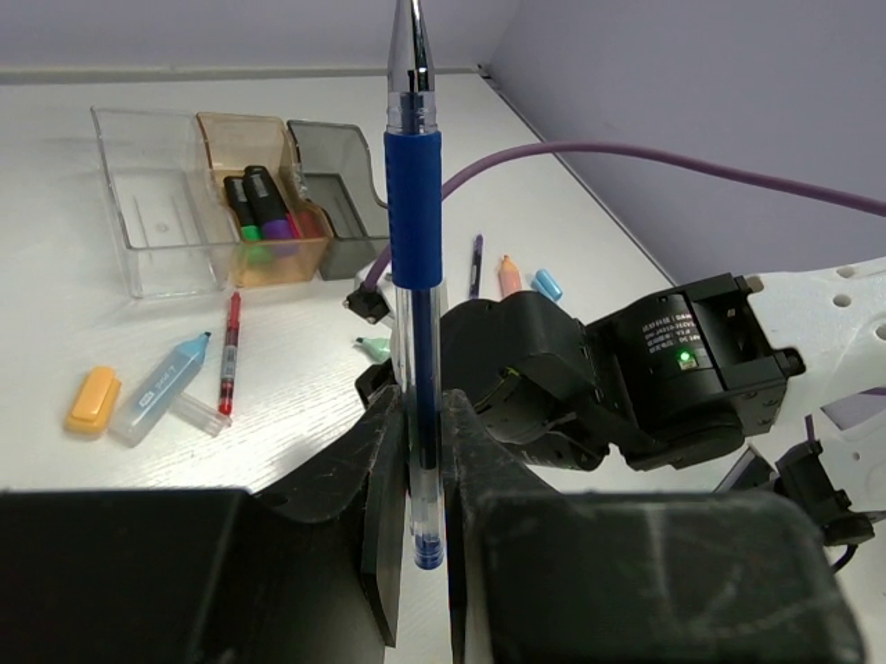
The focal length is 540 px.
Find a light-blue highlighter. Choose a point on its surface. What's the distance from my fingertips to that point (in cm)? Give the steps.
Where the fingertips would meet: pixel (425, 398), depth ≈ 14.9 cm
Light-blue highlighter: pixel (166, 385), depth ≈ 39.2 cm
Forward = object depth - fingertip depth = 39.2 - 14.9 = 24.3 cm
Right of the fingertips ≈ -19.8 cm
Down from the fingertips ≈ 1.7 cm
Distance = √(forward² + right² + down²) = √(24.3² + (-19.8)² + 1.7²) = 31.4 cm
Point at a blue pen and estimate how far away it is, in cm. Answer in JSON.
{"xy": [413, 208], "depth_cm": 9.7}
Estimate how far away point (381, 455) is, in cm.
9.6
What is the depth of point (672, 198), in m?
0.810
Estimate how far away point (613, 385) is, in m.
0.264
